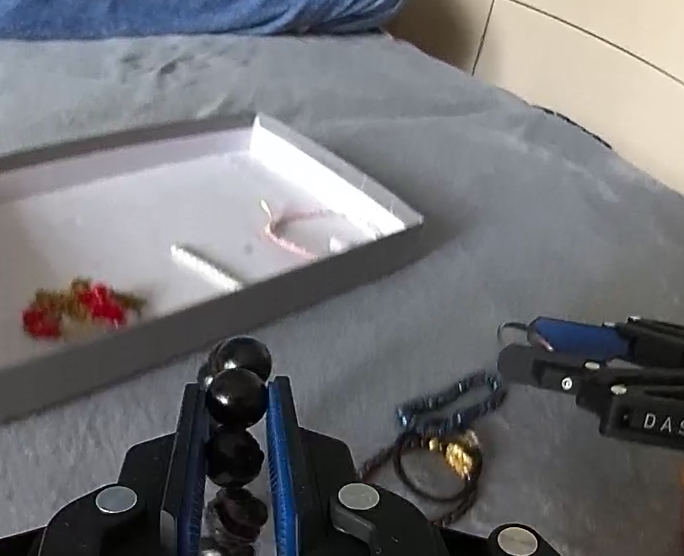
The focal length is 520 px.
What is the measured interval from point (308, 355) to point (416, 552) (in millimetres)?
209

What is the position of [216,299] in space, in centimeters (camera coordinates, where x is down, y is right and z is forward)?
(1.0, -5.8, 23.4)

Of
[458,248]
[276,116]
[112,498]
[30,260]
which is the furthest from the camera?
[276,116]

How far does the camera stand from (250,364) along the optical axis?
0.122 metres

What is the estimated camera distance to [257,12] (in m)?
0.910

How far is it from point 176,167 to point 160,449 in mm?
343

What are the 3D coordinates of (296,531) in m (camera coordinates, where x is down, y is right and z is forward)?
(0.037, -0.005, 0.070)

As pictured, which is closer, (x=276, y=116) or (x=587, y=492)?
(x=587, y=492)

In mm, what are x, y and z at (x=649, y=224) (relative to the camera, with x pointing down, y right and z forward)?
(-64, 394, 573)

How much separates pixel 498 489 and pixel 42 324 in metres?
0.240

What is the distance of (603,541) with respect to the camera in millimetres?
215

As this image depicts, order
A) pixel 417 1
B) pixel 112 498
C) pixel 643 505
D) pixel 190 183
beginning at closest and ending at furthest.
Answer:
pixel 112 498
pixel 643 505
pixel 190 183
pixel 417 1

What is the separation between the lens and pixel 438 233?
420 millimetres

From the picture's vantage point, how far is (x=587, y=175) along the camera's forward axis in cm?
65.6

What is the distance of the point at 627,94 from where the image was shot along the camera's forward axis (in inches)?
47.39

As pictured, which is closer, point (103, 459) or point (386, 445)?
point (103, 459)

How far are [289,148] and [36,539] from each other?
390 mm

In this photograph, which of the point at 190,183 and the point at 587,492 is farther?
the point at 190,183

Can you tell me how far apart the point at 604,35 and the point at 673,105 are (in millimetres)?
274

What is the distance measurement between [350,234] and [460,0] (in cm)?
154.5

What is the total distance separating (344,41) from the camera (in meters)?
1.001

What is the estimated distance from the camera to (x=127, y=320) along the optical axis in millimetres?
254

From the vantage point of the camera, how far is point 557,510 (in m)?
0.227
